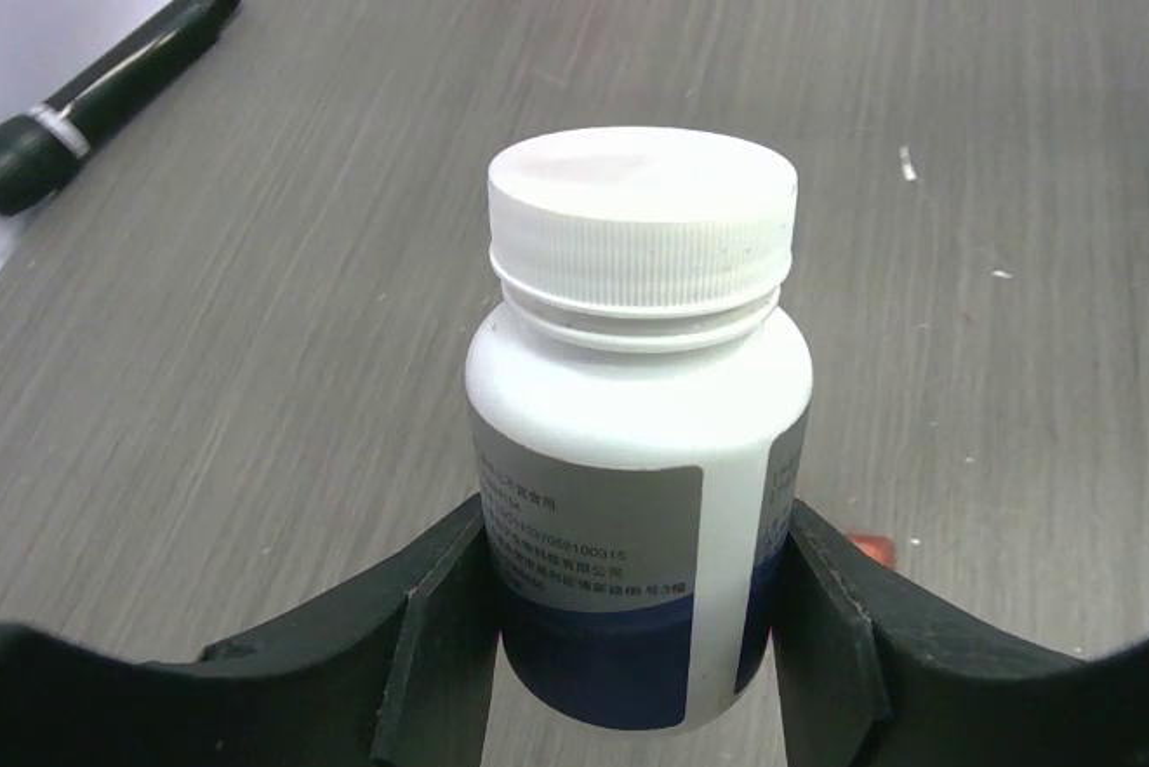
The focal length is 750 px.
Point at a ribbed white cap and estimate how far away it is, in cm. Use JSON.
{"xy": [638, 213], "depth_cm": 8.2}
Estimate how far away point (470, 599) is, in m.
0.114
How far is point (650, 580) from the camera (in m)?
0.102
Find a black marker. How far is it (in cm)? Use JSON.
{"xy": [25, 160], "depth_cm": 47.9}
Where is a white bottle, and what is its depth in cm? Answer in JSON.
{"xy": [638, 357], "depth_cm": 8.8}
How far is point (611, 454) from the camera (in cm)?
9.0
